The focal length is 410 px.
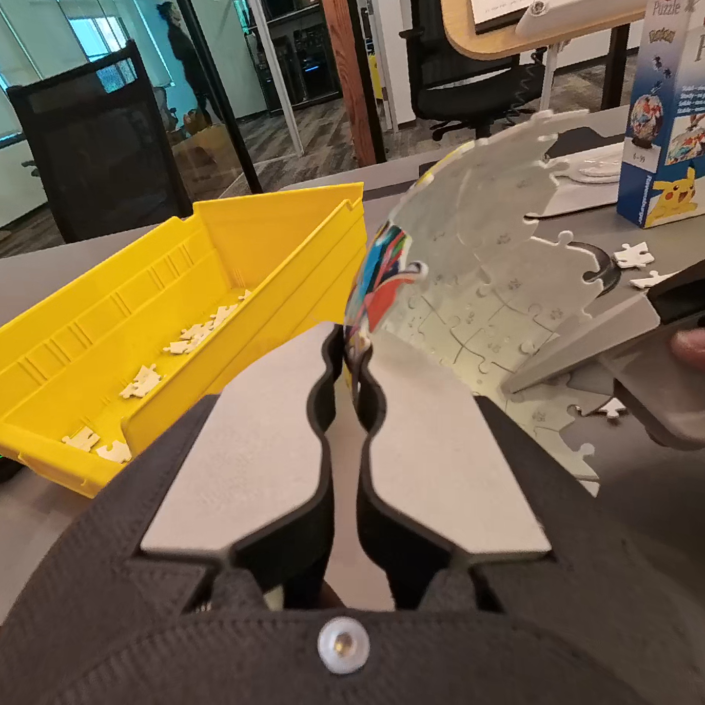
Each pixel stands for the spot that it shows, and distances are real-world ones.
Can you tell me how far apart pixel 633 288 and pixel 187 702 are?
0.372 m

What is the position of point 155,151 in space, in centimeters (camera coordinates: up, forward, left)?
(50.6, 104.2, 49.9)

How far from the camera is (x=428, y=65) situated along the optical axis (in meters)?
1.932

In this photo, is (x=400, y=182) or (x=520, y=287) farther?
(x=400, y=182)

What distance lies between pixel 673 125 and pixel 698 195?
7.3 cm

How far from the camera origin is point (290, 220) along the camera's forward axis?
0.412 meters

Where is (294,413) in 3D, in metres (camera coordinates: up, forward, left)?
(-0.013, 0.088, 0.013)

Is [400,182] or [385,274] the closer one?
[385,274]

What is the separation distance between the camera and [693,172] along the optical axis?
0.351 meters

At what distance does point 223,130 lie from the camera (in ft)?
13.095

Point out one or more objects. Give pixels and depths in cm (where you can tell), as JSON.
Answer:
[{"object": "yellow bin", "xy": [153, 346], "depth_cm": 40.9}, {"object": "grey table", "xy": [653, 559]}, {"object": "half-built puzzle ball shell", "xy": [467, 292], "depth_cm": 17.8}]

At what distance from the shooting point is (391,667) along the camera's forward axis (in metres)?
0.047

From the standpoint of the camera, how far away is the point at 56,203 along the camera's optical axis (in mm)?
1176

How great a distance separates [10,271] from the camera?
0.844 meters

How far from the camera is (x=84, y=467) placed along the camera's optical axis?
24.0 cm

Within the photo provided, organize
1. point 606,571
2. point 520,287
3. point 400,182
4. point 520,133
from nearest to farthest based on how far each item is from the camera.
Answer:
point 606,571, point 520,133, point 520,287, point 400,182

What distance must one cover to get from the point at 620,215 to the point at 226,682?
0.487 metres

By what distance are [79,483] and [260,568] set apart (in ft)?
0.771
